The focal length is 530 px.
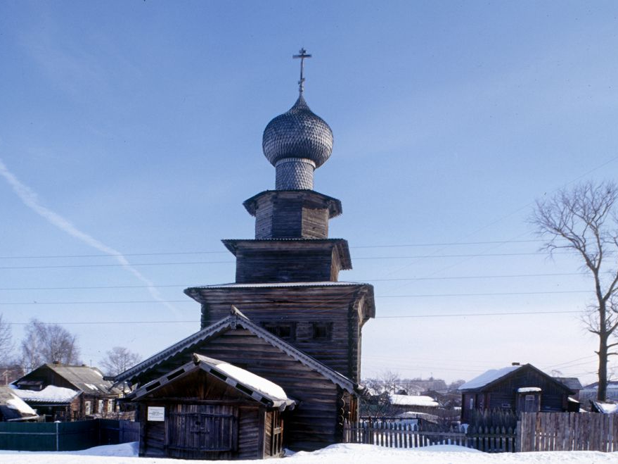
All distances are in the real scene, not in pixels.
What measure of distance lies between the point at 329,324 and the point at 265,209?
6.93 metres

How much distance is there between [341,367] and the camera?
21844 millimetres

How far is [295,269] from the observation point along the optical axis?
80.1ft

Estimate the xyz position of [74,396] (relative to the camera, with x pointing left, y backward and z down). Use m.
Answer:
(19.53, -44.01, 13.68)

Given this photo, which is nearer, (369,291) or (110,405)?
(369,291)

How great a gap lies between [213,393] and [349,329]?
24.3 ft

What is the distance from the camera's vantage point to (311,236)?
2549 cm

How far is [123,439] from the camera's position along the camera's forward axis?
921 inches

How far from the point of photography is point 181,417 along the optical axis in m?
16.7

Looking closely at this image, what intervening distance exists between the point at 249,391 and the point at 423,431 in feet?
23.4

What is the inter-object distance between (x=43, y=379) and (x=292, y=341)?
33192 millimetres

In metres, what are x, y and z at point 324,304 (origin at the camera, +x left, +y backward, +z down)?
(-0.65, -22.77, 3.09)

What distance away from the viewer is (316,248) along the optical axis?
24.4m

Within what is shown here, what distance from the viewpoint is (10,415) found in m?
33.2

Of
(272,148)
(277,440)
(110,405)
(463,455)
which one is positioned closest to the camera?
(463,455)

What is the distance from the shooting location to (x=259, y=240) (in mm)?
24645

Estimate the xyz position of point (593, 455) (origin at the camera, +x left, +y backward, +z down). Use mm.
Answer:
(-7493, -14220, 5869)

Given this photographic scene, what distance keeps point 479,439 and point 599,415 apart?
404 centimetres

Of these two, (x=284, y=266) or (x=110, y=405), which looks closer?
(x=284, y=266)

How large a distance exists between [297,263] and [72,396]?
30115 millimetres

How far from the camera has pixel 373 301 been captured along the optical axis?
27.0 metres

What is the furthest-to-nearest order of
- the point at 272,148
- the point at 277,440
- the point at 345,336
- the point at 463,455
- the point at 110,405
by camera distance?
the point at 110,405 → the point at 272,148 → the point at 345,336 → the point at 277,440 → the point at 463,455

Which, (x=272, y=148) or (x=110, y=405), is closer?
(x=272, y=148)
